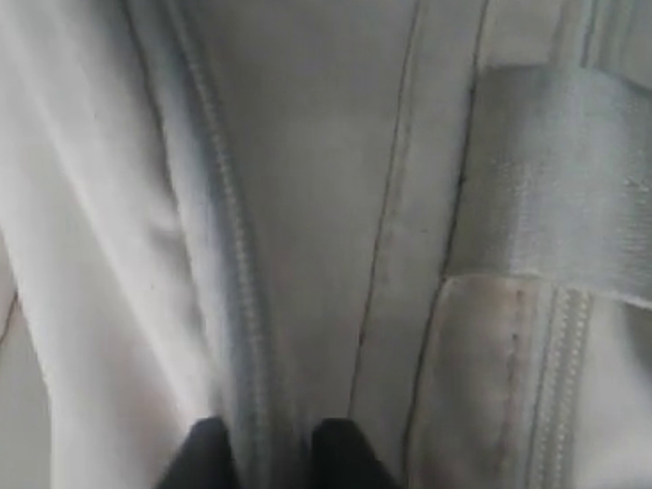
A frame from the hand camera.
The distance from the camera to the surface at (270,422) is 108 mm.
The surface at (524,157) sits 169 mm from the camera.
Looking at the surface at (96,308) and the surface at (551,198), the camera sits closer to the surface at (96,308).
The estimated distance from the surface at (189,440) to the surface at (270,422) is 10 mm.
